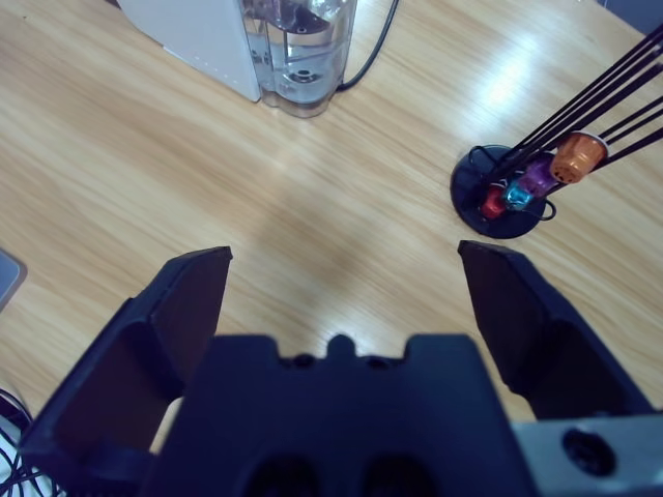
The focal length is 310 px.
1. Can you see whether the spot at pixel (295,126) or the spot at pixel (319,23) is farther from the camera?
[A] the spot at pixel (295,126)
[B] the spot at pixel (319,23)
A
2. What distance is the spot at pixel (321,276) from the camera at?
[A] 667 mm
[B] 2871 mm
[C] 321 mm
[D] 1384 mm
C
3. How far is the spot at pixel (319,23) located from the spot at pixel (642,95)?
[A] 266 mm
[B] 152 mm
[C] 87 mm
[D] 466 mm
D
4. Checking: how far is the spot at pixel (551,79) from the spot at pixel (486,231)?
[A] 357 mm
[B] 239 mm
B
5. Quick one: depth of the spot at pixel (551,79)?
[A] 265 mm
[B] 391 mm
B
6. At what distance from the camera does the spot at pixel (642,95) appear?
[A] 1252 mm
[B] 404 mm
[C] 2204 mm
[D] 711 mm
B
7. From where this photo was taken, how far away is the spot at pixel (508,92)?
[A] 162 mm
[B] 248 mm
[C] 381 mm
C
